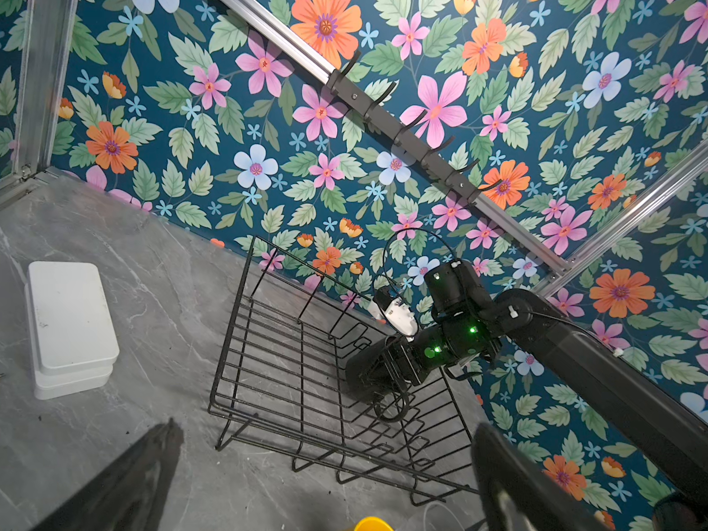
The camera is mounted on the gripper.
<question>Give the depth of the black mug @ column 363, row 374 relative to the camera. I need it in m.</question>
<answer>It's about 0.503 meters away.</answer>
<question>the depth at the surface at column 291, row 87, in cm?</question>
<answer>That's 55.2 centimeters.</answer>
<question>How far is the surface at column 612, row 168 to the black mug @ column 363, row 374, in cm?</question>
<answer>They're about 75.7 centimeters apart.</answer>
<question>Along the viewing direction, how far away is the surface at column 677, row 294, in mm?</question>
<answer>Close to 740 millimeters.</answer>
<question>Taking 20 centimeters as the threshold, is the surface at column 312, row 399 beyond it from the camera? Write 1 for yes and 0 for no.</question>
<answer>1</answer>
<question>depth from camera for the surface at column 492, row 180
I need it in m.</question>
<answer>Around 0.737 meters.</answer>
